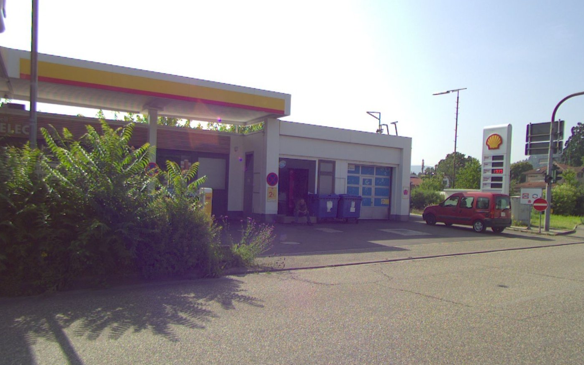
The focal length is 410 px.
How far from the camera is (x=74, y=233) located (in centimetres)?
645

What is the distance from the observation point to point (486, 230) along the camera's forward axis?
62.6 ft

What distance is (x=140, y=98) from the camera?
16.3 meters

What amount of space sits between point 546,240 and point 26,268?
1697 centimetres

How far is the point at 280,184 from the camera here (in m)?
18.8

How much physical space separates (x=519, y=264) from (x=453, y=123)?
2752cm

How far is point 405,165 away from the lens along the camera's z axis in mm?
22711

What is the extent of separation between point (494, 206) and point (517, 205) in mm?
5514

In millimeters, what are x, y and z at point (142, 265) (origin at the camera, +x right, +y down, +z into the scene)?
(-2628, 1396, 6999)

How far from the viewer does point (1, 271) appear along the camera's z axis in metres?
5.93

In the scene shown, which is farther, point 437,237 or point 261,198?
point 261,198

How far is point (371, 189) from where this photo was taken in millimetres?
22400

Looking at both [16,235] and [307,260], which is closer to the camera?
[16,235]

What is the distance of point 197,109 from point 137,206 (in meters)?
12.0

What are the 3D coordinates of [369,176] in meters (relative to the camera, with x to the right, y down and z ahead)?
(4.06, -0.31, 22.29)

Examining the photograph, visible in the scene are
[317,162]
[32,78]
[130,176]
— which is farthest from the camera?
[317,162]

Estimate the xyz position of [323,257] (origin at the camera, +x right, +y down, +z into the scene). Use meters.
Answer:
(0.73, 1.73, 9.90)

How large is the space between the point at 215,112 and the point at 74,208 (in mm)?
13088

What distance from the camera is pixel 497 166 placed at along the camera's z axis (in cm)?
2241

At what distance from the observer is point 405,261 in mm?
9909

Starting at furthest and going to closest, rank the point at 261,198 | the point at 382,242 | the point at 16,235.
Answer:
1. the point at 261,198
2. the point at 382,242
3. the point at 16,235

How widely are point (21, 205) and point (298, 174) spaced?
13.3 metres

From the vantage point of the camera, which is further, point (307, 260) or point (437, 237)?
point (437, 237)
